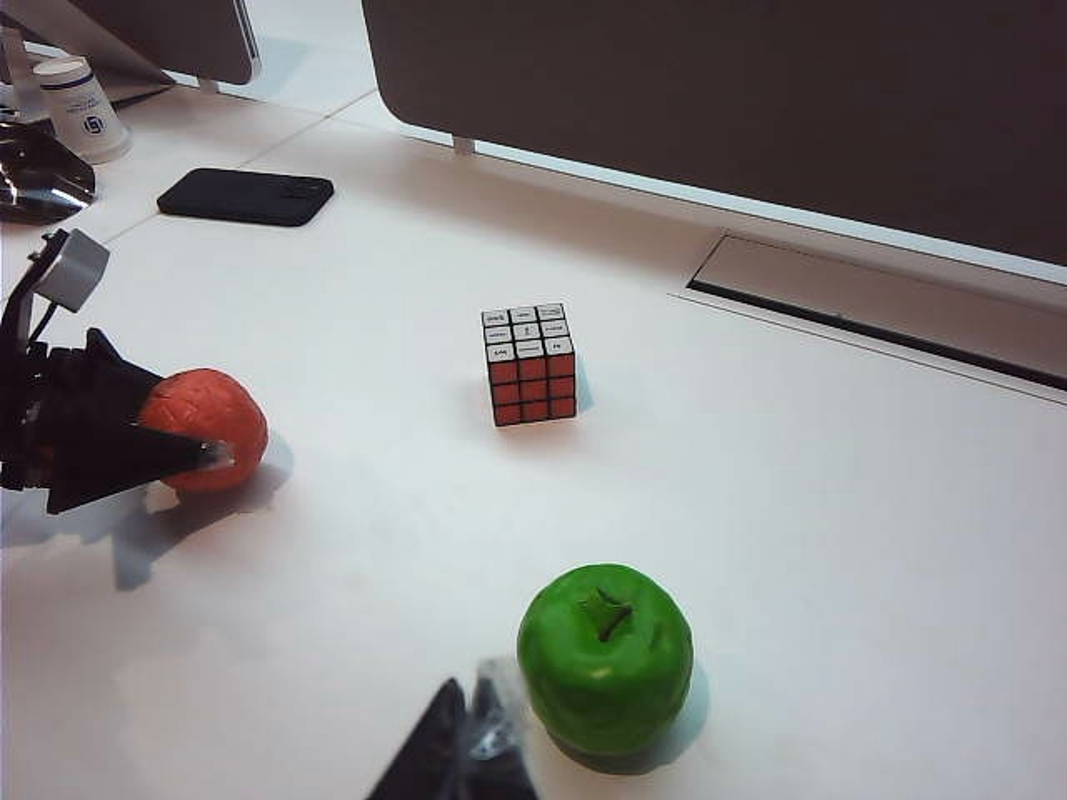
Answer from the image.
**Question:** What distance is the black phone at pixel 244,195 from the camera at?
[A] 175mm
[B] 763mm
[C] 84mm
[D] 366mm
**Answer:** B

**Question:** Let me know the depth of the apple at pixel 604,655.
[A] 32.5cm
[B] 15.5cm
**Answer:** A

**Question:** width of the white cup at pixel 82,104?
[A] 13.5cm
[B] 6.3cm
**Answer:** B

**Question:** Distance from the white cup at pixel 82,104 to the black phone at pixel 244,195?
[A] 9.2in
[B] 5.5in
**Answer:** A

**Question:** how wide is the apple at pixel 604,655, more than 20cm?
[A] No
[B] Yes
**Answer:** A

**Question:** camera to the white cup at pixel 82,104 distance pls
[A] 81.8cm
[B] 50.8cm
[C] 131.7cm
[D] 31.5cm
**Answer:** A

